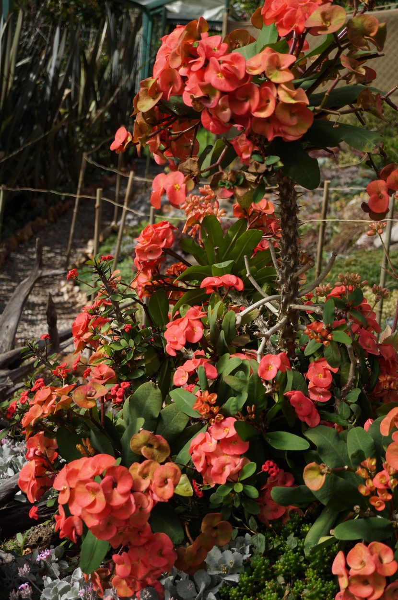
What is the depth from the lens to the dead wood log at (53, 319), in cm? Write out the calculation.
Edges: (49, 293), (55, 352)
Actual size across the line of sight ≈ 27.3 cm
Size in the image = √((55 - 49)² + (352 - 293)²) = 59 px
Focal length ≈ 550 px
Distance from the camera = focal length × actual size / size in the image = 550 × 27.3 / 59 = 254.5 cm
